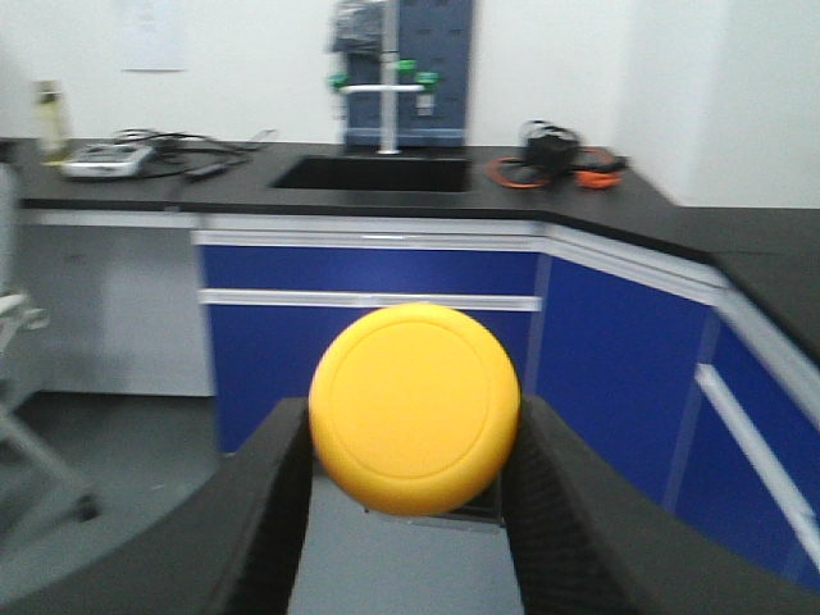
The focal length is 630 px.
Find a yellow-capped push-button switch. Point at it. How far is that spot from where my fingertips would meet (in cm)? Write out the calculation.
Where the fingertips would meet: at (409, 444), depth ≈ 12.0 cm
Yellow-capped push-button switch: at (414, 390), depth ≈ 11.1 cm
Forward = object depth - fingertip depth = 11.1 - 12.0 = -0.9 cm
Right of the fingertips ≈ 0.1 cm
Down from the fingertips ≈ -1.2 cm
Straight-line distance = √(forward² + right² + down²) = √((-0.9)² + 0.1² + (-1.2)²) = 1.5 cm
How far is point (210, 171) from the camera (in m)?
1.648
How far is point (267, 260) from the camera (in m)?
1.459
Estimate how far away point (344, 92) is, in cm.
183.7
